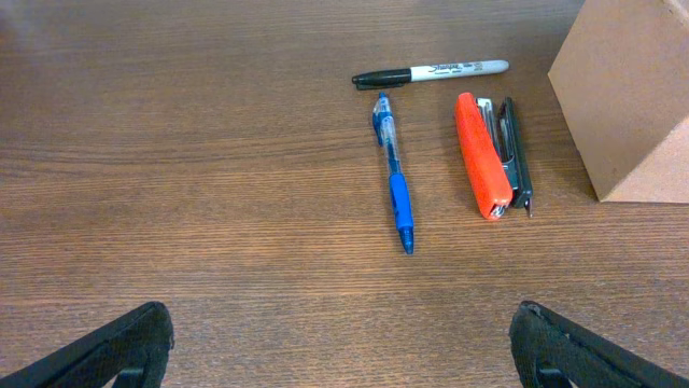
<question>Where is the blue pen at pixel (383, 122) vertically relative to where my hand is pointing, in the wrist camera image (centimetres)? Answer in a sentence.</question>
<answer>Move 0.3cm up.</answer>
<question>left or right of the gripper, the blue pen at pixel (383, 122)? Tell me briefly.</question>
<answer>Right, no doubt.</answer>
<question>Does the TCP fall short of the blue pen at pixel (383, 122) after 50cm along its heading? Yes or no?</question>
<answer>no</answer>
